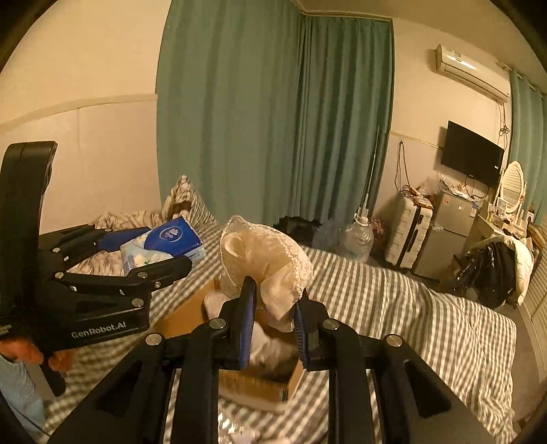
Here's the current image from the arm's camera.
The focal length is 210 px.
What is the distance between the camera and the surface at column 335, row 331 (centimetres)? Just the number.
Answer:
7.2
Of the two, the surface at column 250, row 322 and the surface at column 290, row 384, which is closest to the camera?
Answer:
surface at column 250, row 322
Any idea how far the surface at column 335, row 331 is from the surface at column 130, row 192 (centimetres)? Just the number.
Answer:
82.6
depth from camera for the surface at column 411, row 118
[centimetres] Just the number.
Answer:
147.1
